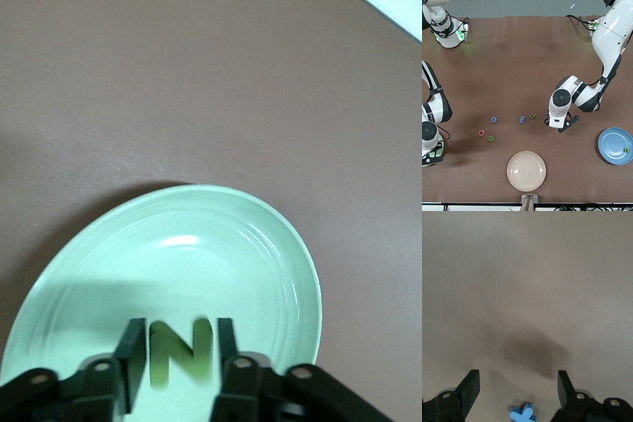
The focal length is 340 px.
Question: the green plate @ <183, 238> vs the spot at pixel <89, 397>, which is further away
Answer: the green plate @ <183, 238>

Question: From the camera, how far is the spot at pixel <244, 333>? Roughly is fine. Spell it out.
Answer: twenty-three centimetres

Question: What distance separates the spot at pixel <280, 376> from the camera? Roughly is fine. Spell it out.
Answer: twelve centimetres

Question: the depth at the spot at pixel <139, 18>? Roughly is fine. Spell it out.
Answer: nineteen centimetres

